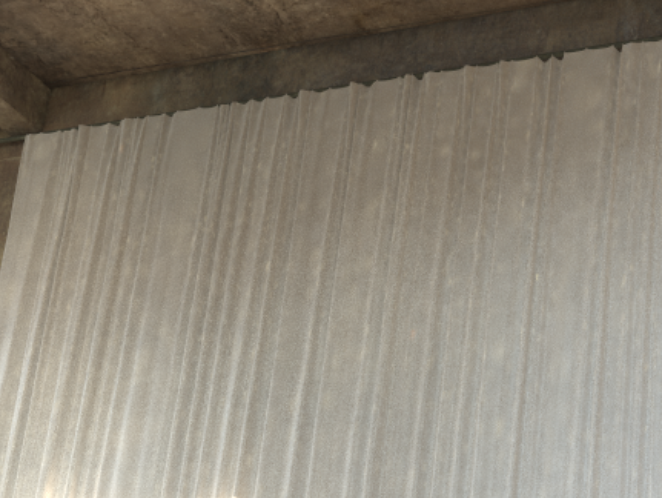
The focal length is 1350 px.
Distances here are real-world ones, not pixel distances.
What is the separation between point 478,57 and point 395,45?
97cm

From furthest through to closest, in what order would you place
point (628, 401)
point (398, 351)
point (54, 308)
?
point (54, 308), point (398, 351), point (628, 401)

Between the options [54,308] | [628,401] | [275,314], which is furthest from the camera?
[54,308]

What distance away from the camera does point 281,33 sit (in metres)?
14.6

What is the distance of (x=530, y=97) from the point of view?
1290 centimetres

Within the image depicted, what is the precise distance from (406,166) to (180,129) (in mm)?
2781

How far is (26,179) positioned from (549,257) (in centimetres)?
628

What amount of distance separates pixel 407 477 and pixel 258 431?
171 cm

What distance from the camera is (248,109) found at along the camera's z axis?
1447 centimetres

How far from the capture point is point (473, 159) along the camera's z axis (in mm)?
12876

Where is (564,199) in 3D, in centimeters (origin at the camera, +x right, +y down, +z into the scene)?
(206, -45, 1222)

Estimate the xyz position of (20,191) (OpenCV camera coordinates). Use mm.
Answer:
(-3284, -541, 15539)

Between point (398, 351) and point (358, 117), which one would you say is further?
point (358, 117)

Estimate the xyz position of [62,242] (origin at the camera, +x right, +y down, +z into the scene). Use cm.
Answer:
(-276, -2, 1486)

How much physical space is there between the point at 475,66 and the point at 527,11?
0.79 metres

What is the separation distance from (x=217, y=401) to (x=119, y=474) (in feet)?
3.94

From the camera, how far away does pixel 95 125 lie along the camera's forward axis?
1552cm

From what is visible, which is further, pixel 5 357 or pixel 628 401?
pixel 5 357

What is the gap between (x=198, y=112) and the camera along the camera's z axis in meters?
14.8

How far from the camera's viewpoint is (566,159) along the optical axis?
1242 centimetres

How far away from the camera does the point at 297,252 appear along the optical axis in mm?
13363

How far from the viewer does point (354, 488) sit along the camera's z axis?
39.0ft
